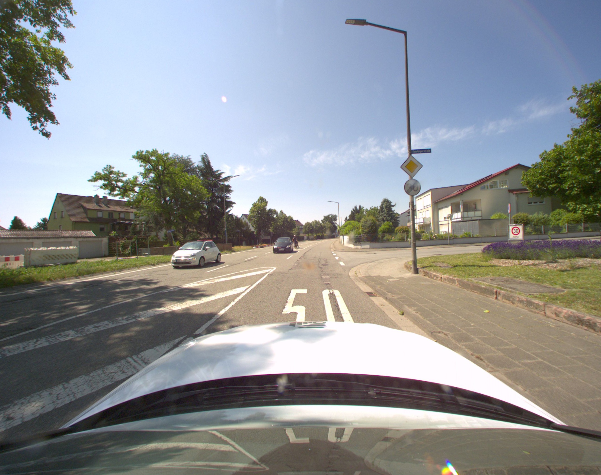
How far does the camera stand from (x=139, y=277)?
30.9ft

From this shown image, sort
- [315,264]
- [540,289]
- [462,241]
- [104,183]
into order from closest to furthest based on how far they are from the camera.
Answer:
[540,289], [315,264], [462,241], [104,183]

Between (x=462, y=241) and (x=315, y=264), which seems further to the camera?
(x=462, y=241)

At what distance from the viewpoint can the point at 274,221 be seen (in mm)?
53055

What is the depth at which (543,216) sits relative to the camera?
2441 centimetres

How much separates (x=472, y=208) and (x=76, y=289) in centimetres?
4421

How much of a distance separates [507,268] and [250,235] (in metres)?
51.8

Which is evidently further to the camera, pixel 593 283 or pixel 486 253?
pixel 486 253

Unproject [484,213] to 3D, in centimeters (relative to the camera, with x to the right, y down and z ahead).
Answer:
(2587, -323, 3243)

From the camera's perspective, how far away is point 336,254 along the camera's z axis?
61.4 feet

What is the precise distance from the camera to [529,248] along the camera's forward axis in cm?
781

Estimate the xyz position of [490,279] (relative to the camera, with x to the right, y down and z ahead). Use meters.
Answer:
(4.45, 1.02, 5.38)

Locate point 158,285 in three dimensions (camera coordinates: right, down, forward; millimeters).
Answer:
(-5024, 1676, 7737)

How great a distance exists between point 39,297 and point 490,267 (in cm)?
1332

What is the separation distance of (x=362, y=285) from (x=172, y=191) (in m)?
29.0

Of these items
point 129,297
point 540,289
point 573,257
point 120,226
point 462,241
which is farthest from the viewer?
point 120,226

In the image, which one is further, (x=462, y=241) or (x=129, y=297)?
(x=462, y=241)

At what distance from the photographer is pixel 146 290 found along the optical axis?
695cm

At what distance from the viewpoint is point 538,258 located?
7375 millimetres

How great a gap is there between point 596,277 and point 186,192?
33370 millimetres

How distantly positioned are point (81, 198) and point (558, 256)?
218 ft

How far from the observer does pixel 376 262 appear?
11.9 meters

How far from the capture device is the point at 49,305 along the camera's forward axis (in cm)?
559
